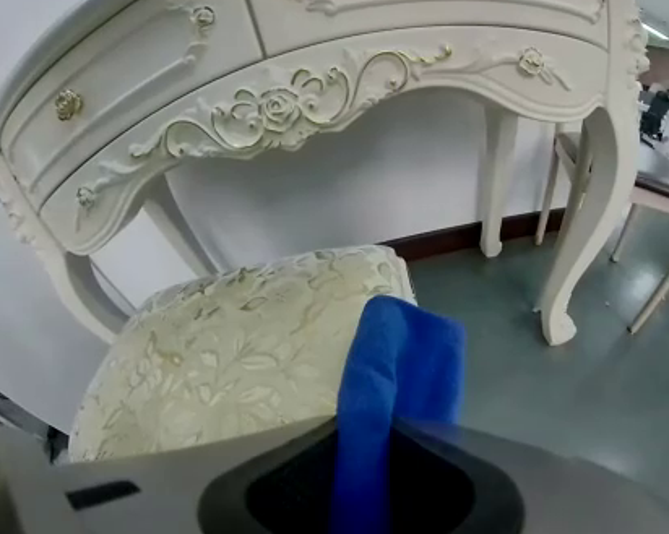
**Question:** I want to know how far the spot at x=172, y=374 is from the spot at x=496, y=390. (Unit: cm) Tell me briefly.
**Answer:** Somewhere around 60.1 cm.

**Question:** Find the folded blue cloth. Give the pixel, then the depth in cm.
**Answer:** x=388, y=393, 9.4 cm

